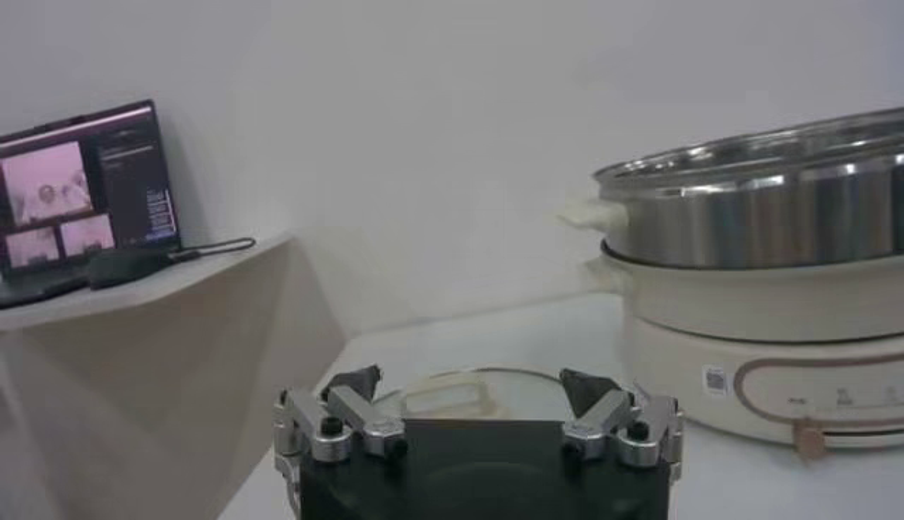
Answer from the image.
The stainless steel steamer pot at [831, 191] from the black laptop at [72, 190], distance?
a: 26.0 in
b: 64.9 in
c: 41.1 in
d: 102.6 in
c
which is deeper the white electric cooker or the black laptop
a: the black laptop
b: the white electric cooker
a
